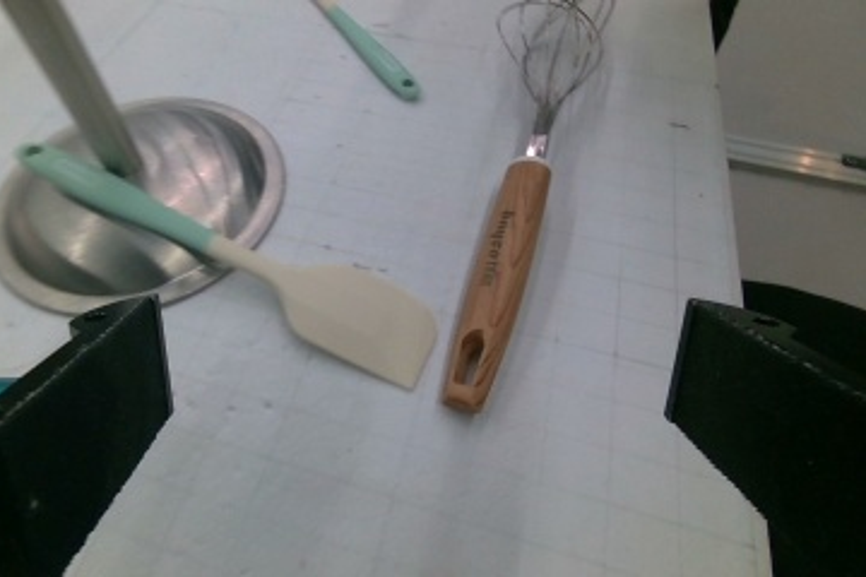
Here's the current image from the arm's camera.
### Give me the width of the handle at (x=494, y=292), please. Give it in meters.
0.022m.

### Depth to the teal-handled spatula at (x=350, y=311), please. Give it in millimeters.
220mm.

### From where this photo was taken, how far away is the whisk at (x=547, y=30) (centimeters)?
34.4cm.

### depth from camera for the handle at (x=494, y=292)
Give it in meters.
0.207m.

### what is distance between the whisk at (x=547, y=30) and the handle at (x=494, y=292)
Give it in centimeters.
23.1cm.

